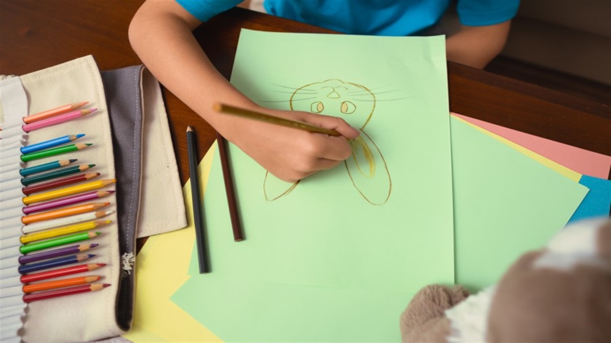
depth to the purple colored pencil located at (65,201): 25 inches
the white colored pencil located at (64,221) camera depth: 25 inches
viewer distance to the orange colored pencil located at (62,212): 25 inches
